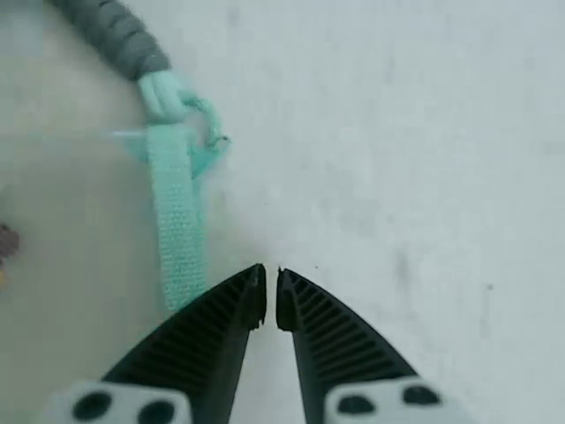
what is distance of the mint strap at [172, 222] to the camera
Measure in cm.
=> 13.5 cm.
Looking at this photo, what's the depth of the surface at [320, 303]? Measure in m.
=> 0.112 m.
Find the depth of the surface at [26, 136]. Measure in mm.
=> 146 mm.
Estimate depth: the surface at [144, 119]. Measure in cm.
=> 15.3 cm.
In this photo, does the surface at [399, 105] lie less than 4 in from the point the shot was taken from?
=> No.
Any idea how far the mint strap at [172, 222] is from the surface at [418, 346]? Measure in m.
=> 0.114 m.
